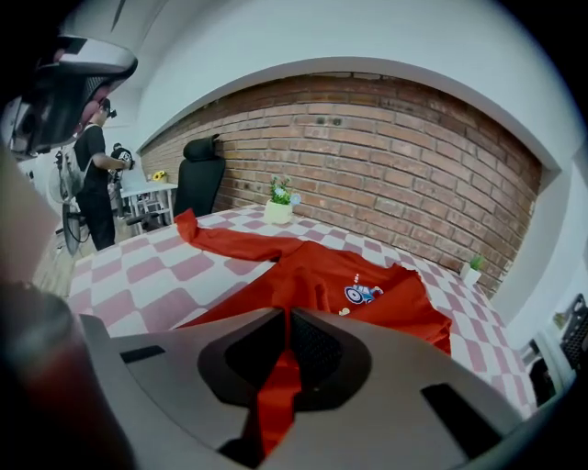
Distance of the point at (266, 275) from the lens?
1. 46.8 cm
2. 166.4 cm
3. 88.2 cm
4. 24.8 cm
4. 24.8 cm
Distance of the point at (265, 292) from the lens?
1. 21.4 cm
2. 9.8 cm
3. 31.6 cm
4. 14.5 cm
1. 21.4 cm
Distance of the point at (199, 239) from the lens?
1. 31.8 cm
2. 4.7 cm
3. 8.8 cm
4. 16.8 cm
1. 31.8 cm
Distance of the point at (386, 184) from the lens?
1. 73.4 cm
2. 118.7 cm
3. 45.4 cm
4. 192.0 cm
3. 45.4 cm
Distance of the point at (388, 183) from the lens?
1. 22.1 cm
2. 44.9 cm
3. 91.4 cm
2. 44.9 cm
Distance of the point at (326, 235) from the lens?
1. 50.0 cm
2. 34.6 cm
1. 50.0 cm
